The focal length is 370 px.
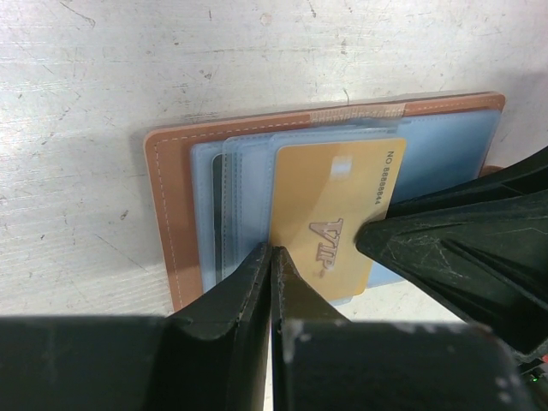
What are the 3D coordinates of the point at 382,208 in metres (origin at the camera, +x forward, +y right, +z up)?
(0.160, 0.047, -0.001)

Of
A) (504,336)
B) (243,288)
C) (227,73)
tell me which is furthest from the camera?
(504,336)

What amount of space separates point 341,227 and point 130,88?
3.78 inches

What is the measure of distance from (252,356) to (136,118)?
79mm

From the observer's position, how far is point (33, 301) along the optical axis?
0.137 meters

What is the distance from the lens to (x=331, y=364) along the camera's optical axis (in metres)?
0.030

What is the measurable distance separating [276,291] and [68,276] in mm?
88

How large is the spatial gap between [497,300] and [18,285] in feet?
0.602

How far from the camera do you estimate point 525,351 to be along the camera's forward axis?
0.138 metres

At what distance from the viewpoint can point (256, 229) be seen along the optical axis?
145mm

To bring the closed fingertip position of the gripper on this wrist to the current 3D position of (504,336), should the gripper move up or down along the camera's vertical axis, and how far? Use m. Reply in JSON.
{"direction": "down", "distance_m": 0.034}

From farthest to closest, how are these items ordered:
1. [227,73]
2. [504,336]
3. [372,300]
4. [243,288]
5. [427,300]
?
[427,300] > [372,300] > [504,336] > [227,73] > [243,288]

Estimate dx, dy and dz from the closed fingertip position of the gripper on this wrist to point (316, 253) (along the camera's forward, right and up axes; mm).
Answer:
(12, 20, -2)

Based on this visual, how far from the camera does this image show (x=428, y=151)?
0.163m

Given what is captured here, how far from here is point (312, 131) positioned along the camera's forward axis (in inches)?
5.26

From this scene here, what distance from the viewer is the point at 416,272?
0.514 feet

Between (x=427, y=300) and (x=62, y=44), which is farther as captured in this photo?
(x=427, y=300)

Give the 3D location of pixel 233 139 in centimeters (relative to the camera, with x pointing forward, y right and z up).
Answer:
(12.5, -1.4, 2.2)

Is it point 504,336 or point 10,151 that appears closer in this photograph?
point 10,151

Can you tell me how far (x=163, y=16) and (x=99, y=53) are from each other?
0.021 metres

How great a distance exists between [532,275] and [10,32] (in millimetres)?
187

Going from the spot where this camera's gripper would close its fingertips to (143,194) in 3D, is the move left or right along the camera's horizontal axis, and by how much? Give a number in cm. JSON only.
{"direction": "left", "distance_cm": 4.5}

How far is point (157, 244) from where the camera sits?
0.145m

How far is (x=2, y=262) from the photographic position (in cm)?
12.5

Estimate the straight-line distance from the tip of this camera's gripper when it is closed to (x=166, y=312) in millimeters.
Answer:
57

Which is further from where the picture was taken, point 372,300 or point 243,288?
point 372,300

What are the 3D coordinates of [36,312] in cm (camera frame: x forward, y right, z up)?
(14.0, -8.9, -4.0)
